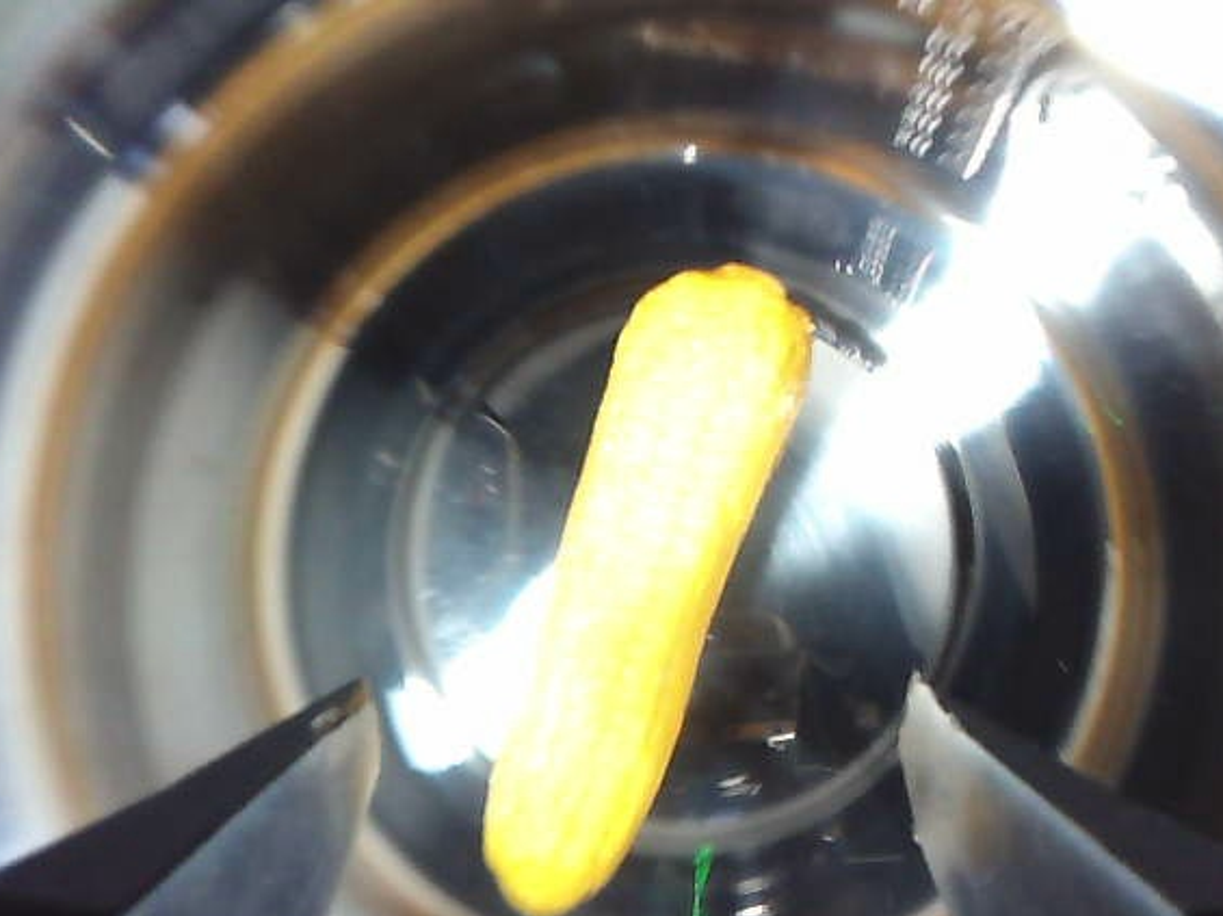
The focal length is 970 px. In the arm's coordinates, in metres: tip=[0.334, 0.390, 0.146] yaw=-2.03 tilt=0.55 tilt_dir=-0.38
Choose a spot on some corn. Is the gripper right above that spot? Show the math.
Corn: at (656, 572)
Spot straight below the gripper: (649, 701)
Error right in the picture: about 0.001 m
Error up in the picture: about 0.024 m
Picture right, in the arm's axes = (cos(yaw), sin(yaw)) = (cos(-2.03), sin(-2.03)) = (-0.443, -0.896)
Picture up, in the arm's axes = (-sin(yaw), cos(yaw)) = (0.896, -0.443)
Move = error right * picture right + error up * picture up = 0.001 * (-0.443, -0.896) + 0.024 * (0.896, -0.443) = (0.021, -0.012) m
Goal = tip + move = (0.334, 0.390) + (0.021, -0.012) = (0.355, 0.378) m
Distance to move = sqrt(0.021^2 + (-0.012)^2) = 0.024 m
Lined up (within 0.02 m)? 0.024 >= 0.02, so no
